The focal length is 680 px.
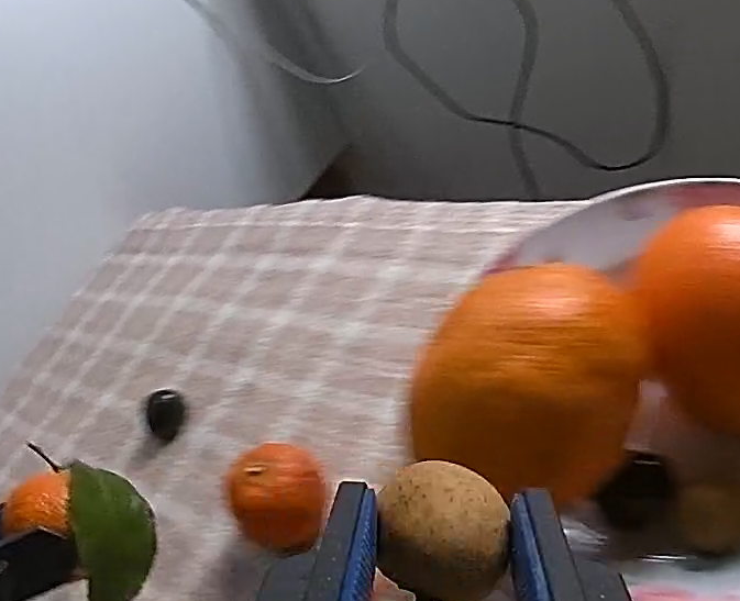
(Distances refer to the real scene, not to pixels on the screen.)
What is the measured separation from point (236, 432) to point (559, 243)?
6.53 inches

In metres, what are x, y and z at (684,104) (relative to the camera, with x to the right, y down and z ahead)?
(0.268, -0.173, 0.526)

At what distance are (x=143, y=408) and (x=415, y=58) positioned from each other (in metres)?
0.433

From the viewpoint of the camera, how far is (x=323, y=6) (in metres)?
0.643

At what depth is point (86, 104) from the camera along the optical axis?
20.96 inches

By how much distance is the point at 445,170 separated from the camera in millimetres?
711

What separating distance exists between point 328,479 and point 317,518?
28 millimetres

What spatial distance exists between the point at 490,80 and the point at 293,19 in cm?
24.0

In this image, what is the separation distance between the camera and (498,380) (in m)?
0.151

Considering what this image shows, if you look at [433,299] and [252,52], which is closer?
[433,299]

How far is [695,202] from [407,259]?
0.150m

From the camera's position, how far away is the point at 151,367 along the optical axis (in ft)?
1.242

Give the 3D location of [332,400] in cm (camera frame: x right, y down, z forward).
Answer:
(-1.6, 4.3, 29.2)

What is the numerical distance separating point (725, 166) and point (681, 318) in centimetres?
46.7

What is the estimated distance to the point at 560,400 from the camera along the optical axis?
0.479ft

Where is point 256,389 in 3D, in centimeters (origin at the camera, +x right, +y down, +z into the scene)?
(-5.4, 4.2, 32.0)

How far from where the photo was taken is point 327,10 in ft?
2.112

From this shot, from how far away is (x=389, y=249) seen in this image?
35.4 cm

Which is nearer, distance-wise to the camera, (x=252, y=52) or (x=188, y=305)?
(x=188, y=305)

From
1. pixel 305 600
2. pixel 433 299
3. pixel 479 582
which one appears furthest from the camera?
pixel 433 299

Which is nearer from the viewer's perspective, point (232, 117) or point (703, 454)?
point (703, 454)

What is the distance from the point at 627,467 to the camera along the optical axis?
17.7 cm

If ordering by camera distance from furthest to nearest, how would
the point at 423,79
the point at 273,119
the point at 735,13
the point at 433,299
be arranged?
the point at 273,119 → the point at 423,79 → the point at 735,13 → the point at 433,299
